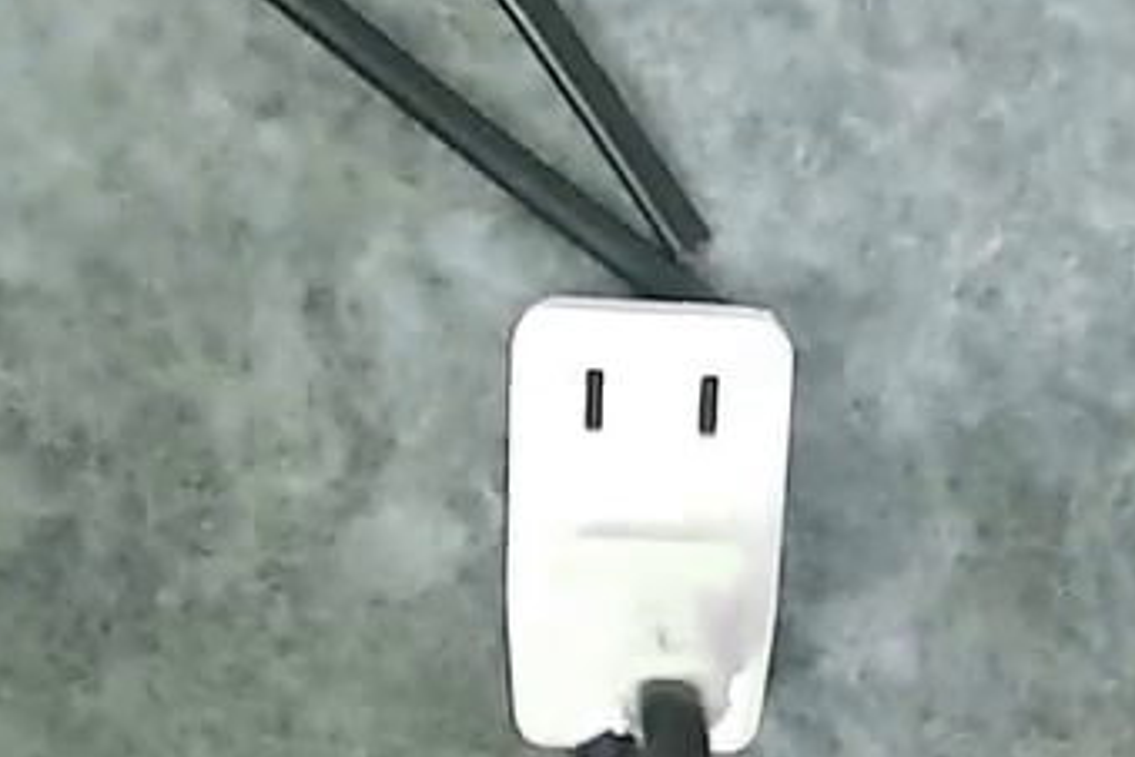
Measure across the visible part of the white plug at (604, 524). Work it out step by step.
True size ≈ 3.0 cm
Edges: (507, 522), (781, 528)
Size in the image = √((781 - 507)² + (528 - 522)²) = 274 px
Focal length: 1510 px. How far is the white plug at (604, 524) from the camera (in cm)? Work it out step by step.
Distance = focal length × true size / size in the image = 1510 × 3.0 / 274 = 16.5 cm
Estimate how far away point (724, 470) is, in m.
0.166
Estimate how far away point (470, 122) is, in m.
0.172
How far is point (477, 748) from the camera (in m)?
0.184
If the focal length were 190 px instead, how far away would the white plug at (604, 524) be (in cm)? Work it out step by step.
Distance = focal length × true size / size in the image = 190 × 3.0 / 274 = 2.1 cm
